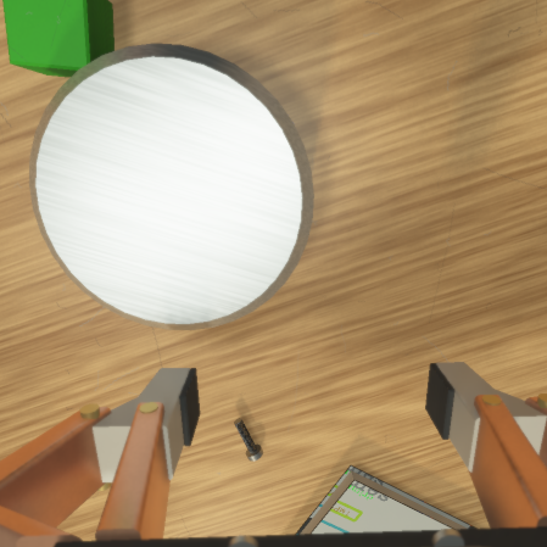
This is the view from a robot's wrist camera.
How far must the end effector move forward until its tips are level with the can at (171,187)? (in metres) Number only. 0.006
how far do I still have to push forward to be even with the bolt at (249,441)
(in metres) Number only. 0.037
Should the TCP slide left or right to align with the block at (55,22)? left
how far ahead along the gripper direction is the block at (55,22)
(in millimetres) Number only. 17
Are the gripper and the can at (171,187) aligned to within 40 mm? No
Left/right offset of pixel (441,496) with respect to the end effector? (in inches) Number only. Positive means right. 2.7
